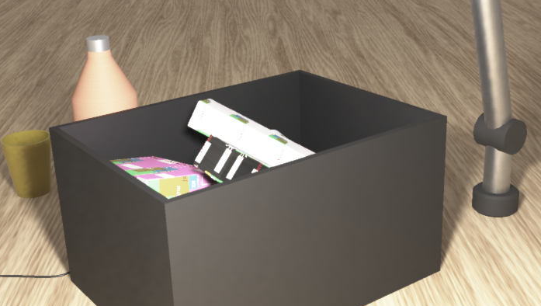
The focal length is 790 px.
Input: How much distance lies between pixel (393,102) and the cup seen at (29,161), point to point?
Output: 626 mm
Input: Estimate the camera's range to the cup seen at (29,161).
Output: 1315 mm
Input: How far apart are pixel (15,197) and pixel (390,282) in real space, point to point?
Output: 680 mm
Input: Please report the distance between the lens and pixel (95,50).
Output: 1049 mm
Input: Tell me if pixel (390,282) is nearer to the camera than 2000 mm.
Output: yes
